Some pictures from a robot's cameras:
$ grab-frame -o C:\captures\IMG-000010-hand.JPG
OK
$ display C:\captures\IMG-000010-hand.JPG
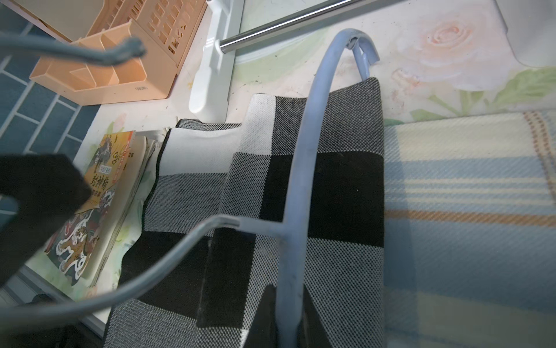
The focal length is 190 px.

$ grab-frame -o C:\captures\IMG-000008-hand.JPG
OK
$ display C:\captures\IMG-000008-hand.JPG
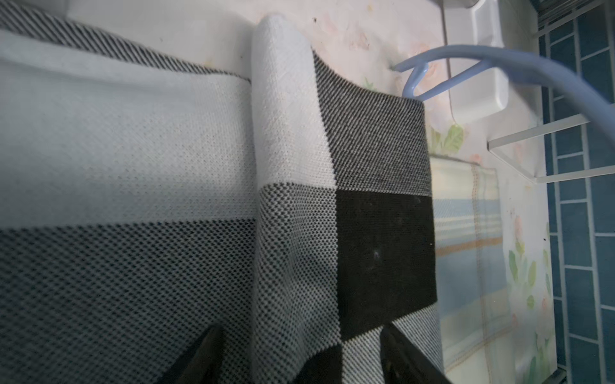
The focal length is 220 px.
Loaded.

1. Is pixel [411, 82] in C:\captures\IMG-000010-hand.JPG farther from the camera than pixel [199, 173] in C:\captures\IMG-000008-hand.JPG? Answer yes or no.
yes
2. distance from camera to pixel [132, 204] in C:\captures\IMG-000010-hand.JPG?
31.6 centimetres
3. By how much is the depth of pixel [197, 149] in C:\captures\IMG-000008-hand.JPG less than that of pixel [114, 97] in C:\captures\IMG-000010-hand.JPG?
31.6 centimetres
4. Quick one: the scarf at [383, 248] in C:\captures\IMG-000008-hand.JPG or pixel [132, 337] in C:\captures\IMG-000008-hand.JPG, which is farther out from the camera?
the scarf at [383, 248] in C:\captures\IMG-000008-hand.JPG
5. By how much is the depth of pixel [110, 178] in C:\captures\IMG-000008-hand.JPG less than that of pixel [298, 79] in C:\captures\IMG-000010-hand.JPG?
19.8 centimetres
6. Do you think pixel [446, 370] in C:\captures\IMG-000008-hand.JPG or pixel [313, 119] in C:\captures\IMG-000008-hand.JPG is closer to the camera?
pixel [313, 119] in C:\captures\IMG-000008-hand.JPG
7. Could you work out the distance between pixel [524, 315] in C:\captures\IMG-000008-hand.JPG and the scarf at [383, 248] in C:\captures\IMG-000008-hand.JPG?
40.7 centimetres
